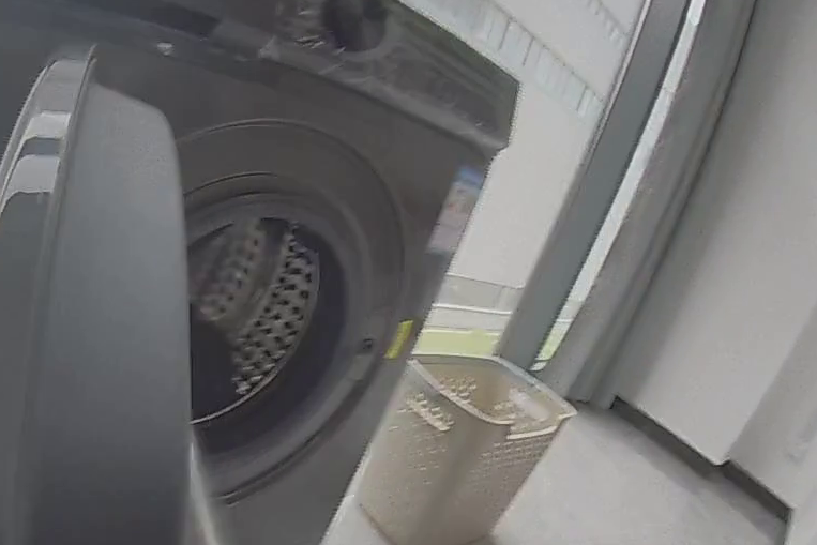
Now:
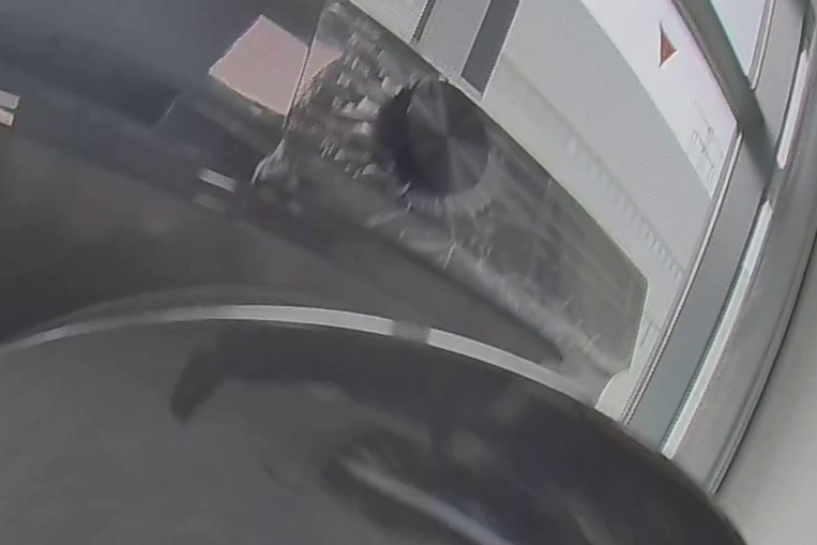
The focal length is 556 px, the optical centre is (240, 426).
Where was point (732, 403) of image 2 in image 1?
[670, 179]
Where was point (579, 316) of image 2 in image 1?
[464, 111]
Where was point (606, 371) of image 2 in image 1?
[488, 146]
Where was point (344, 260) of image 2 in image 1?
[309, 96]
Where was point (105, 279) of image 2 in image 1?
[188, 123]
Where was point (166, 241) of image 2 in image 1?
[216, 99]
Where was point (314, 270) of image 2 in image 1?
[293, 103]
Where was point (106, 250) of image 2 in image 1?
[187, 107]
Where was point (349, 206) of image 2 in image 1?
[309, 66]
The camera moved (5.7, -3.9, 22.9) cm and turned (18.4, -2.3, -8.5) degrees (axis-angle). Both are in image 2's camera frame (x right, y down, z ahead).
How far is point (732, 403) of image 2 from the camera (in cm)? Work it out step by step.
Match in image 1: (670, 179)
Lens distortion: too large to triangulate
Depth ≈ 160.8 cm
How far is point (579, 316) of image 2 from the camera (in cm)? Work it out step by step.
Match in image 1: (464, 111)
Lens distortion: too large to triangulate
Depth ≈ 34.5 cm
